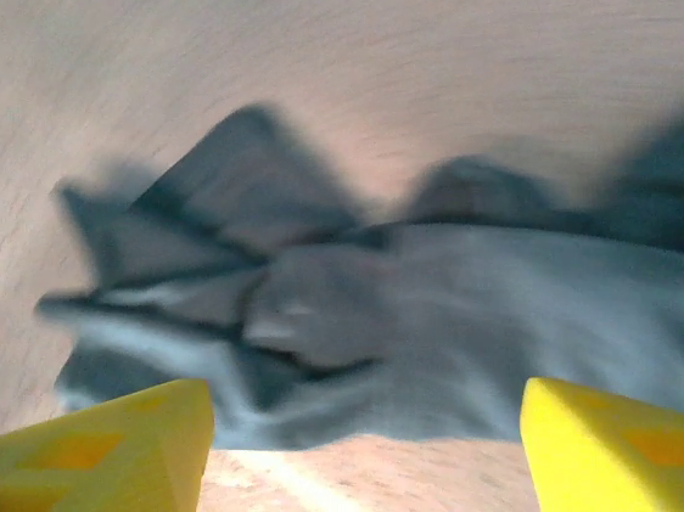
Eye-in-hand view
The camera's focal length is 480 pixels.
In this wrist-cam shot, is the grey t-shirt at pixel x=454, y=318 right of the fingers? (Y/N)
Y
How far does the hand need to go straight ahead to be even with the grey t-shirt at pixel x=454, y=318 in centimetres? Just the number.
10.9
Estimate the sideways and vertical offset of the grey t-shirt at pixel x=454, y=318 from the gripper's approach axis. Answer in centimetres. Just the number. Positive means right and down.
[4.2, 6.2]
